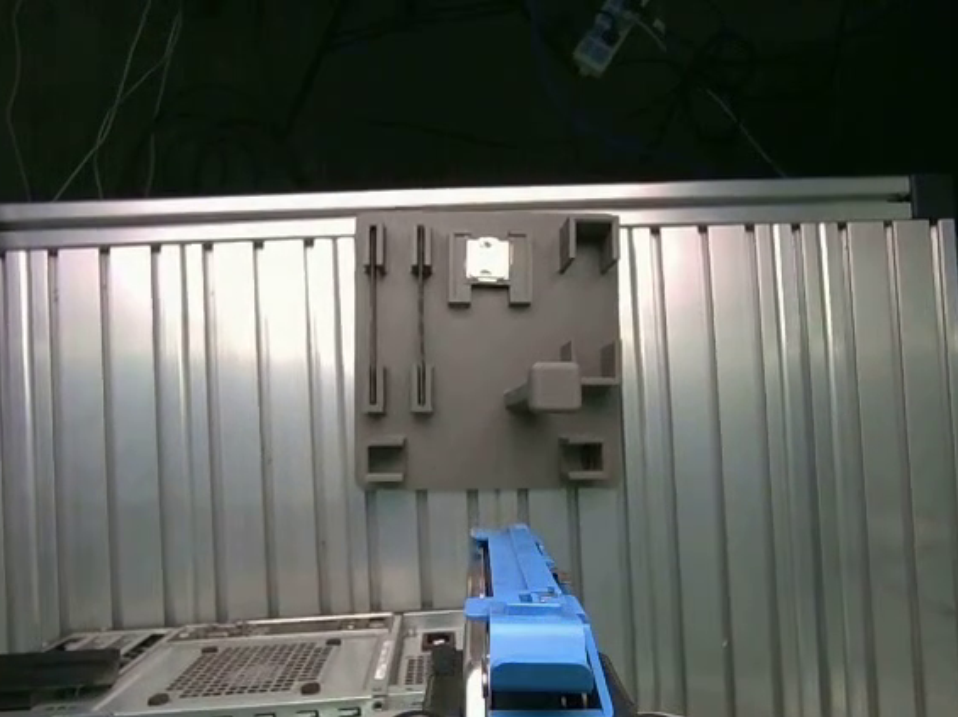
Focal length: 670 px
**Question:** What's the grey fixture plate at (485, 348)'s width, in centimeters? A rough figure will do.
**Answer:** Approx. 20 centimeters

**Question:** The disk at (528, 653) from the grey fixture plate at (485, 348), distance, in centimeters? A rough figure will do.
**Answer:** Approx. 42 centimeters

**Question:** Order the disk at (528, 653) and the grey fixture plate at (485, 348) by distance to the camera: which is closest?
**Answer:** The disk

